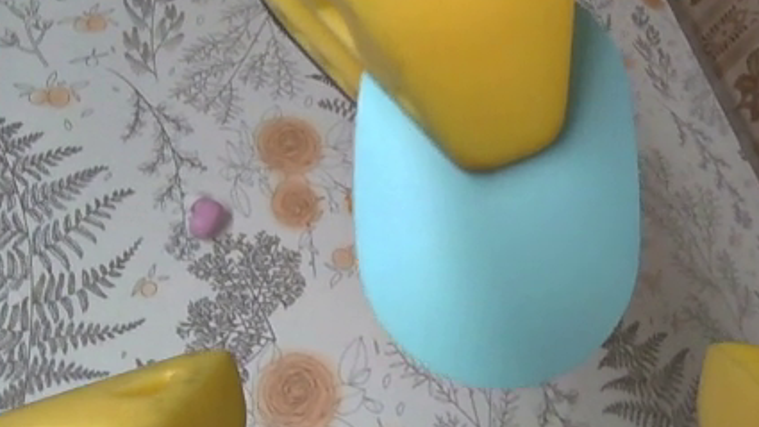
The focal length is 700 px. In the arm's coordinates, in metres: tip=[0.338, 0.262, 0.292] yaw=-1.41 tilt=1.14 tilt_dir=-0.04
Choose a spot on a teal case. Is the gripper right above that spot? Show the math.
Teal case: at (500, 276)
Going straight down, the gripper lands at: (473, 381)
Error right in the image ≈ -0.001 m
Error up in the image ≈ 0.010 m
Image right, in the arm's axes = (cos(yaw), sin(yaw)) = (cos(-1.41), sin(-1.41)) = (0.160, -0.987)
Image up, in the arm's axes = (-sin(yaw), cos(yaw)) = (0.987, 0.160)
Move = error right · image right + error up · image up = -0.001 · (0.160, -0.987) + 0.010 · (0.987, 0.160) = (0.010, 0.003) m
Target = tip + move = (0.338, 0.262) + (0.010, 0.003) = (0.348, 0.265) m
Length of the move = √(0.010² + 0.003²) = 0.010 m
Lined up (within 0.02 m)? 0.010 < 0.02, so yes
